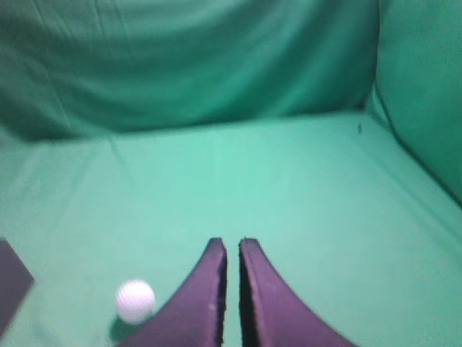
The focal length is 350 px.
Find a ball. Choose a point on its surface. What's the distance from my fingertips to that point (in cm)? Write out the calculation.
Where the fingertips would meet: at (229, 234), depth ≈ 12.1 cm
Ball: at (135, 301), depth ≈ 35.6 cm
Ahead = object depth - fingertip depth = 35.6 - 12.1 = 23.5 cm
Right of the fingertips ≈ -9.6 cm
Down from the fingertips ≈ 11.5 cm
Straight-line distance = √(ahead² + right² + down²) = √(23.5² + (-9.6)² + 11.5²) = 27.9 cm
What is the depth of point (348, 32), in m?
0.564
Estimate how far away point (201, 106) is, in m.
0.647
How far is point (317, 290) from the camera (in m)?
0.372
